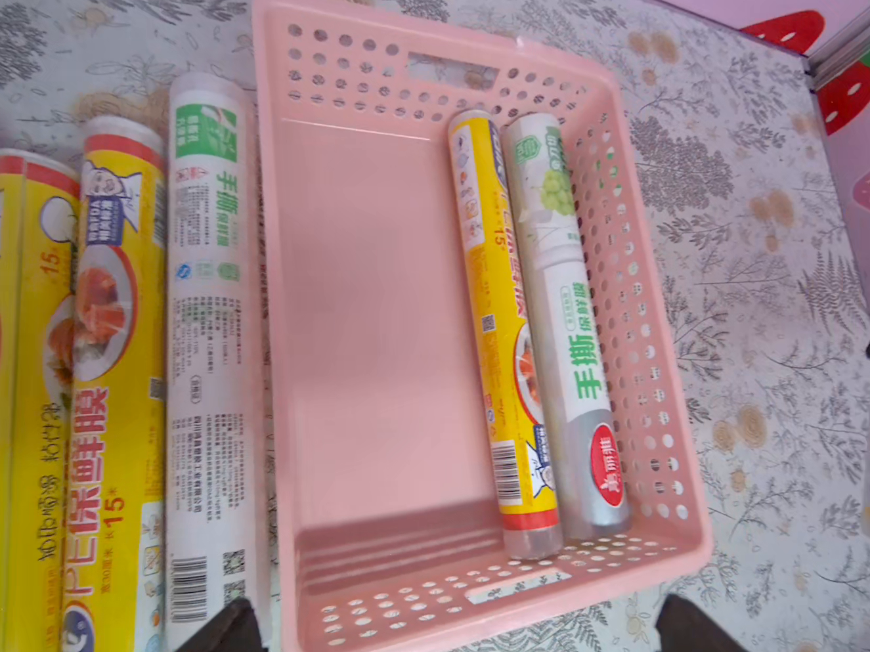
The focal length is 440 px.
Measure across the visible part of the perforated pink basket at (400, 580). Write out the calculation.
Physical span ≈ 34.0 cm
Edge pixels: (470, 31), (498, 633)
Span in pixels = √((498 - 470)² + (633 - 31)²) = 603 px
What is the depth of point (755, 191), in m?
0.496
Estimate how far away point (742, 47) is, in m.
0.548
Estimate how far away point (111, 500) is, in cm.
21.3
